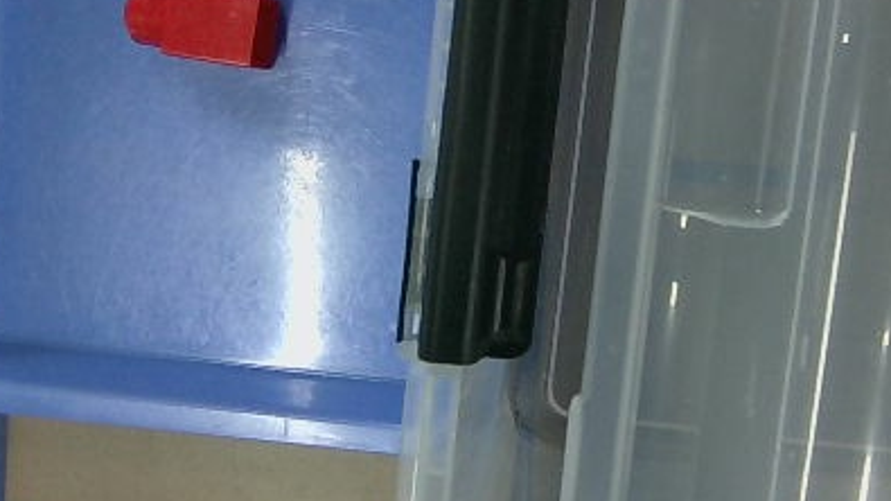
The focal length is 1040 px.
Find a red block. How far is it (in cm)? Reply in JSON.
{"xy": [192, 19], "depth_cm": 42.8}
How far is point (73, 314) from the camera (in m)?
0.468
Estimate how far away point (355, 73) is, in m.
0.462
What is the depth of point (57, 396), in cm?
44.6
